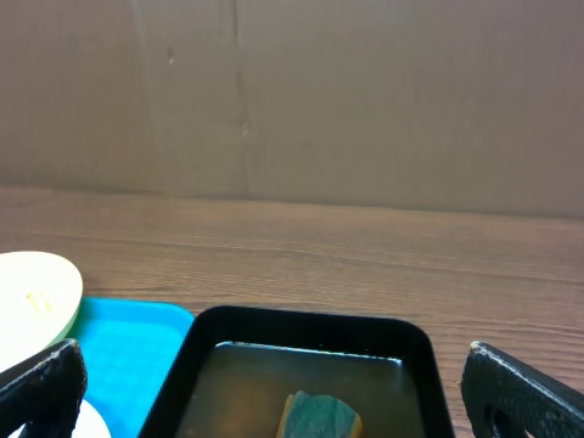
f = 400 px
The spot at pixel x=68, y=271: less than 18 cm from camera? No
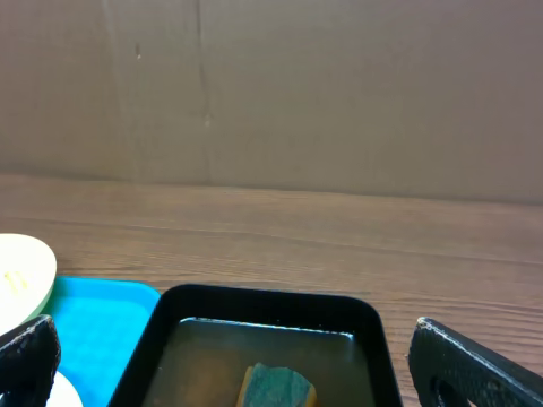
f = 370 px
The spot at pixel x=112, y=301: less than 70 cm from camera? Yes
